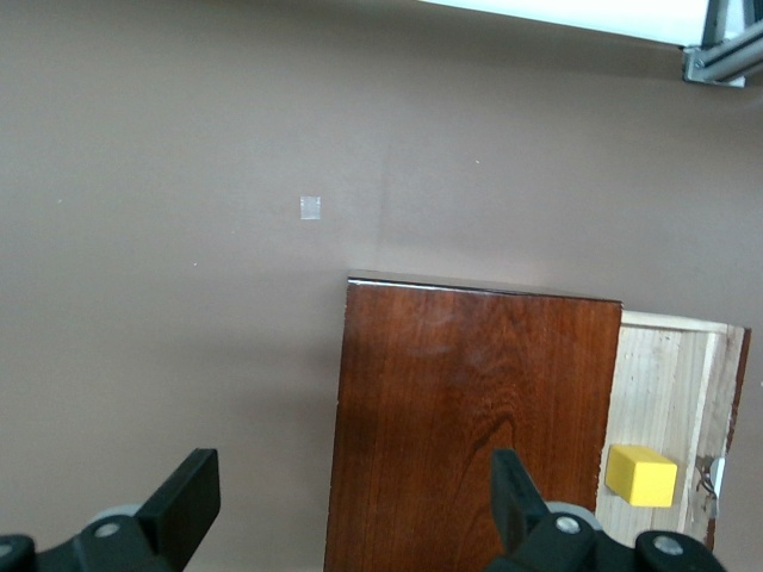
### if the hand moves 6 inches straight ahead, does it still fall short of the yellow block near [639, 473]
yes

